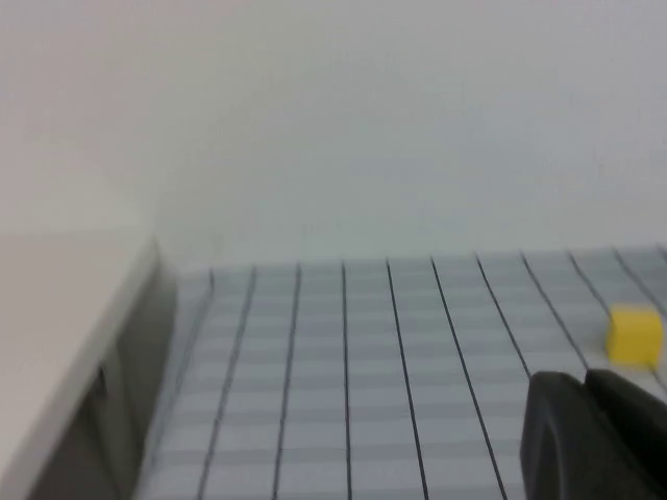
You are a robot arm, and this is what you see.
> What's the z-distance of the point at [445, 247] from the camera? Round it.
The depth is 0.74 metres.
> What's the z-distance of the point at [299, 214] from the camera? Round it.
The depth is 0.72 metres.
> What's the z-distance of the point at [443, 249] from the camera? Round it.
The depth is 0.75 metres.
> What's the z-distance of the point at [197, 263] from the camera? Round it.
The depth is 0.74 metres.
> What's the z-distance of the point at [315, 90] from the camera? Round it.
The depth is 0.65 metres.
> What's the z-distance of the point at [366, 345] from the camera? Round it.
The depth is 0.59 metres.
